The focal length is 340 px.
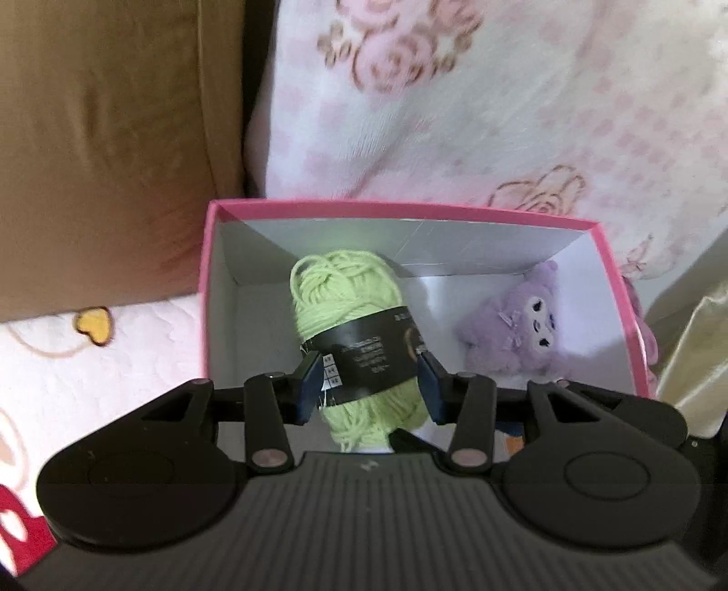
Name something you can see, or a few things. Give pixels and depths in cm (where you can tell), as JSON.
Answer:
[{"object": "brown cushion", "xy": [105, 150], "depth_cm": 10.8}, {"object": "green yarn ball", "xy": [351, 314], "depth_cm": 18.7}, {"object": "pink floral blanket", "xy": [501, 114], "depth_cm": 15.7}, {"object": "pale fabric", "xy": [692, 346]}, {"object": "pink box", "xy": [401, 210], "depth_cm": 18.6}]

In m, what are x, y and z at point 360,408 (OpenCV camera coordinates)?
(-0.003, 0.071, 0.177)

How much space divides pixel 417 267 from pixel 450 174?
0.306ft

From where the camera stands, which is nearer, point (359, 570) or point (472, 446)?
point (359, 570)

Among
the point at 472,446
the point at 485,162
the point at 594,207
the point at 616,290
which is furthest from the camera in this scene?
the point at 594,207

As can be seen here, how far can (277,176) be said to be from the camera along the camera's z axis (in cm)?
19.3

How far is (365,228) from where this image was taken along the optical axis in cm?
19.7

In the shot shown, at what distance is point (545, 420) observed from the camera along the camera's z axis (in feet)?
0.230

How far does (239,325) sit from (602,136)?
0.970 ft

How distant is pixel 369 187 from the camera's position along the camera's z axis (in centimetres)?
19.1

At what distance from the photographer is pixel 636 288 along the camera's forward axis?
697 millimetres

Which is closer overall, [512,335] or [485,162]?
[485,162]

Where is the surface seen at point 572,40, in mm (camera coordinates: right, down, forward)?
(105, -122, 116)

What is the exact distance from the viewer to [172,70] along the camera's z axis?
0.344 feet

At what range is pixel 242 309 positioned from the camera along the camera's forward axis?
241 millimetres

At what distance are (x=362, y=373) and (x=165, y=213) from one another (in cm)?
13.6

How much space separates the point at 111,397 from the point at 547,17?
13.94 inches

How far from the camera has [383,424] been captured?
0.179 meters
